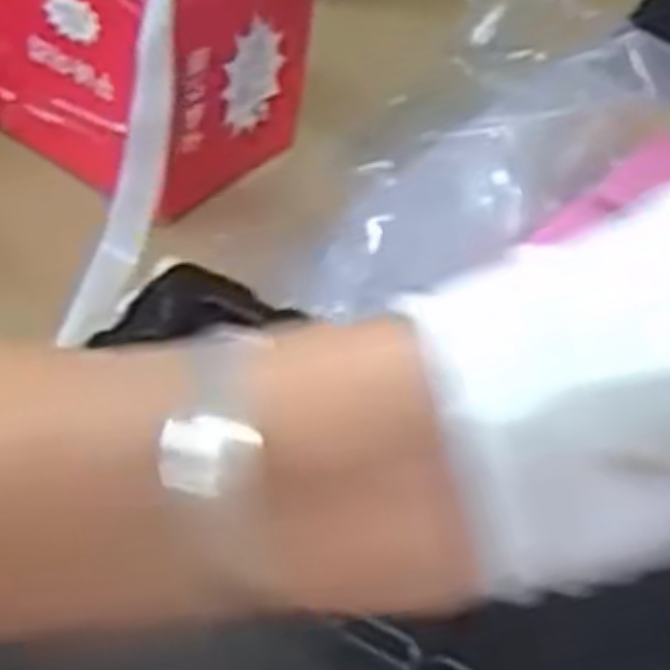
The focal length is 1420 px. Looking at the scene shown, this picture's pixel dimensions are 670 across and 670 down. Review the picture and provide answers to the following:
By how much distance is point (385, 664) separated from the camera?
1.524ft

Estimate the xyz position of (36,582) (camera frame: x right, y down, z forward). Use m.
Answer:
(-0.062, 0.051, 0.294)

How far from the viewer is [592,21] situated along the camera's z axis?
2.546 feet

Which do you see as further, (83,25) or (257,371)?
(83,25)

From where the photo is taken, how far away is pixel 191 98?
71.6cm

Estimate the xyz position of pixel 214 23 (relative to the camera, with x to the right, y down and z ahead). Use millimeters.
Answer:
(-62, -159, 715)

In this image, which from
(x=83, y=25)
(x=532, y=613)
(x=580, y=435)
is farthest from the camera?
(x=83, y=25)

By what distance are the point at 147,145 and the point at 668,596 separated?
304mm

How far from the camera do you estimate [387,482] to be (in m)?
0.267

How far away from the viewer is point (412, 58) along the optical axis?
90.2 cm

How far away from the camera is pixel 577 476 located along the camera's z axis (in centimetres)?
26.9

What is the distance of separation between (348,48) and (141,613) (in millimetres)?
665

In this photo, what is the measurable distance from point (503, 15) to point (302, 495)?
21.90 inches

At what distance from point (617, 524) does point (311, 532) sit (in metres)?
0.060

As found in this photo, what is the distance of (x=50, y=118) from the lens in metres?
0.769

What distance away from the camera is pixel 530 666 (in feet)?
1.533

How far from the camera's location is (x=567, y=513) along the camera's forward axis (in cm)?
27.3

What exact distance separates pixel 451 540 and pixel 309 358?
0.044 m

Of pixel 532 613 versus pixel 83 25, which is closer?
pixel 532 613

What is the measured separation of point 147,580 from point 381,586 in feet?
0.158

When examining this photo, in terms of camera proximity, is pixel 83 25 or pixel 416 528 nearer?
pixel 416 528

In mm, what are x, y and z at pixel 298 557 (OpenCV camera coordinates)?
(-7, 44, 281)

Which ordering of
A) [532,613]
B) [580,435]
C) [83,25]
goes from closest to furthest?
[580,435]
[532,613]
[83,25]
